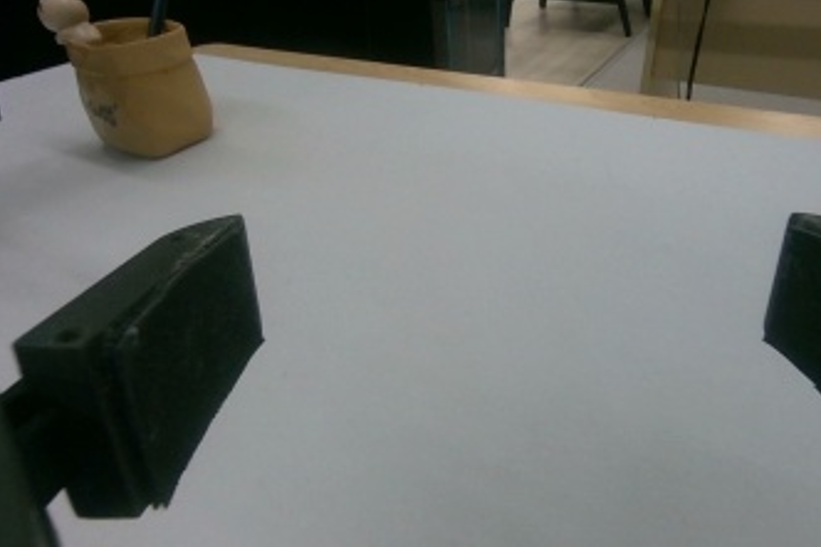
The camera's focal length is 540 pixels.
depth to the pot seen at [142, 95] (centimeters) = 34.7
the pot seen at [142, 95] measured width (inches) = 3.1
